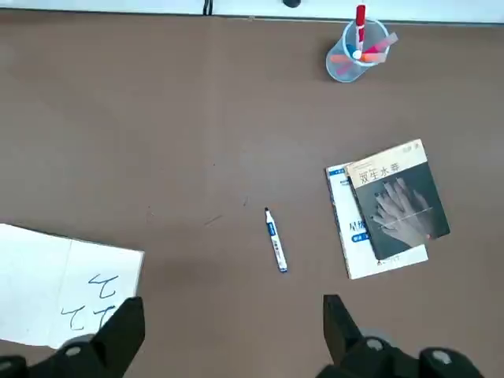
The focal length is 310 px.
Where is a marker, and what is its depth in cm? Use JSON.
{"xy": [272, 227], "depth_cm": 62.3}
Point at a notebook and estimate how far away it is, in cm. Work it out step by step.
Location: (64, 285)
Edges: (50, 345), (71, 240)
Size in pixels = √((71 - 50)² + (345 - 240)²) = 107 px
Physical size ≈ 20.9 cm
Depth = focal length × physical size / size in pixels = 310 × 20.9 / 107 = 60.6 cm
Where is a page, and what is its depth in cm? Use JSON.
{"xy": [34, 256], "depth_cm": 58.8}
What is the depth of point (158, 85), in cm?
61.4
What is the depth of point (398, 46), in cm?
65.2
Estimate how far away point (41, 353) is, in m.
0.594
